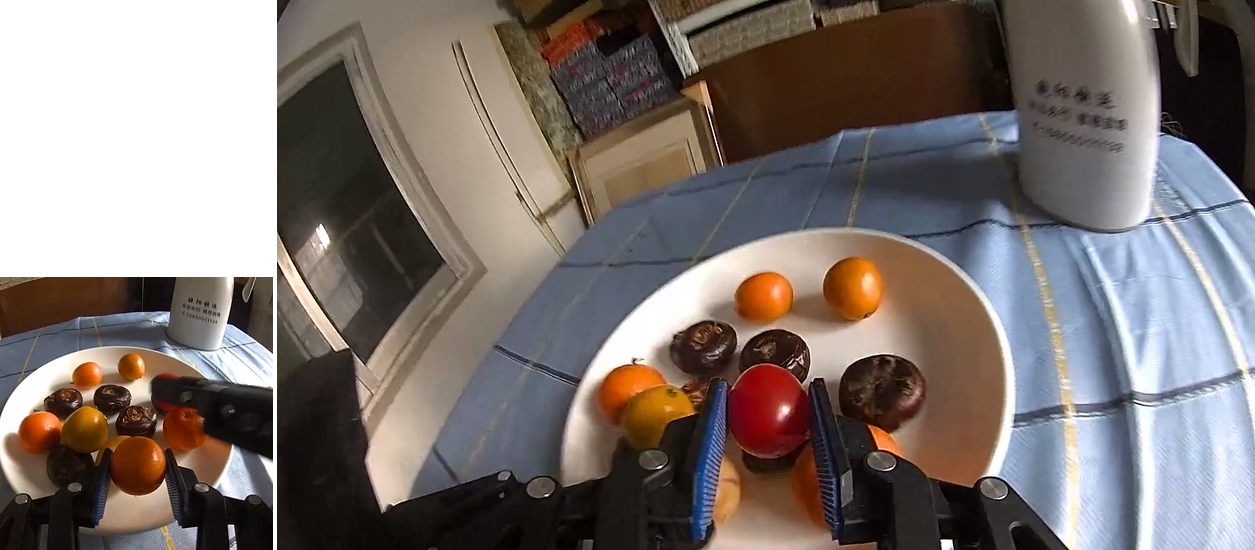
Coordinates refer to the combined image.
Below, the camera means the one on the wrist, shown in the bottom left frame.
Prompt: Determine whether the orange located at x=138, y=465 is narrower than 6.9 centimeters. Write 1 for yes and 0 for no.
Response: 1

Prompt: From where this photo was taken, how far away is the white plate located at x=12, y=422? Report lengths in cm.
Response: I'd estimate 16.0 centimeters.

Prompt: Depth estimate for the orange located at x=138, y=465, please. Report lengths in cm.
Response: That's 9.3 centimeters.

